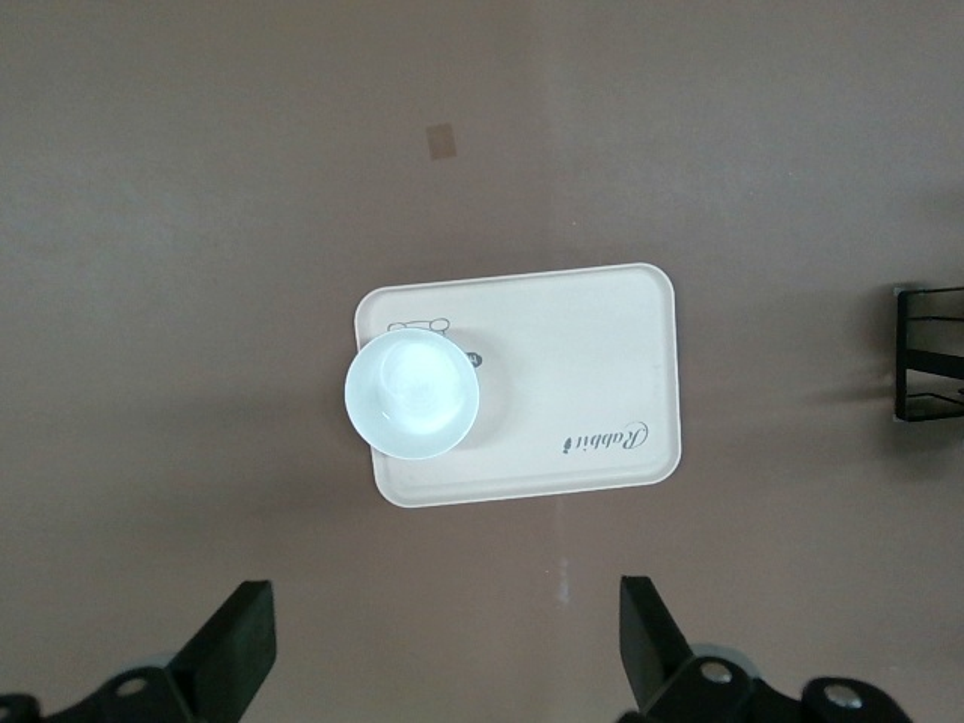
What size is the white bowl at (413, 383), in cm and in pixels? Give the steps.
Real span ≈ 11.9 cm
Edges: (345, 393), (478, 393)
Apparent span = 478 - 345 = 133 px
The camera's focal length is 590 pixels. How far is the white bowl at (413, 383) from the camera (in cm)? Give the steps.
Distance from the camera = focal length × real span / apparent span = 590 × 11.9 / 133 = 52.8 cm
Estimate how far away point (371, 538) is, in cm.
59.8
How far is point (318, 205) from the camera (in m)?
0.546
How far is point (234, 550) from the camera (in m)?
0.597
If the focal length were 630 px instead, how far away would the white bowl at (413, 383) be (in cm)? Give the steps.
Distance from the camera = focal length × real span / apparent span = 630 × 11.9 / 133 = 56.4 cm
